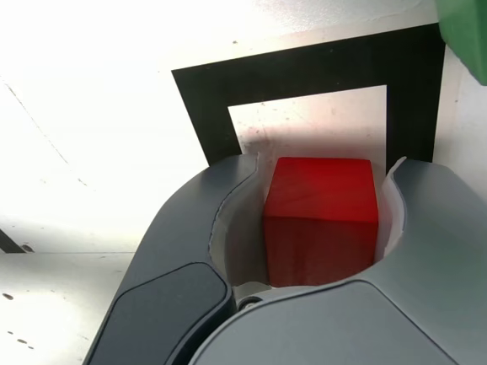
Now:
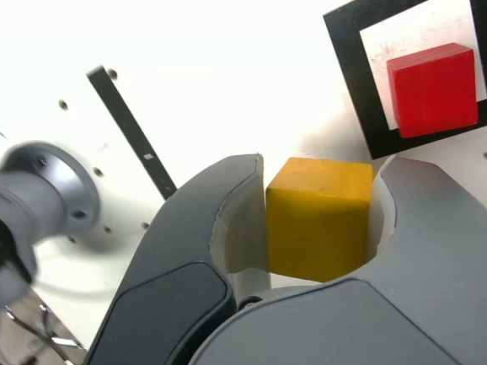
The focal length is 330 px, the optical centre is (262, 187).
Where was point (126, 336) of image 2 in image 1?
on the gripper
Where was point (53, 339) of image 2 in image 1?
out of view
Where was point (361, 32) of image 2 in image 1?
[232, 108]
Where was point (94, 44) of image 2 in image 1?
out of view
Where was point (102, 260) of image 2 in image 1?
out of view
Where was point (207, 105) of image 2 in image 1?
[11, 144]
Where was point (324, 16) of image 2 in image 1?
[173, 71]
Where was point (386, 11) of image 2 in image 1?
[268, 90]
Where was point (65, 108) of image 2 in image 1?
out of view
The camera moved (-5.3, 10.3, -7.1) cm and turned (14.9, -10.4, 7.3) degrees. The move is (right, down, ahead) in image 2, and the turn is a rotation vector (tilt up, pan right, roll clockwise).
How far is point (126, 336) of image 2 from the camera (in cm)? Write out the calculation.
Same point in image 1: it moves with the camera, so can't triangulate
Depth ≈ 6.2 cm
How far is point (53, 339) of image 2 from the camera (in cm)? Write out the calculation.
Same point in image 1: out of view, so can't triangulate
Depth ≈ 182.9 cm
